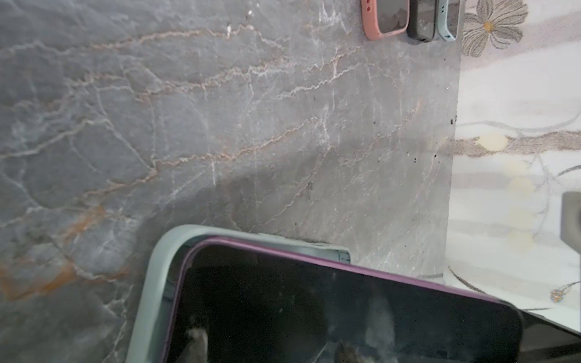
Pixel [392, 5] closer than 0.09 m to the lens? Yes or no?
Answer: no
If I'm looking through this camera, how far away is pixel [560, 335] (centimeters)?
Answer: ~14.7 cm
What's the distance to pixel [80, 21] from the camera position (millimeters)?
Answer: ~74 mm
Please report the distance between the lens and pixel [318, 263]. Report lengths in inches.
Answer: ~4.3 in
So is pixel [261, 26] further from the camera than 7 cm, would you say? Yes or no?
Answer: yes
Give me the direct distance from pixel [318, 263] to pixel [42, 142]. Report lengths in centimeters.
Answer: ~9.7 cm
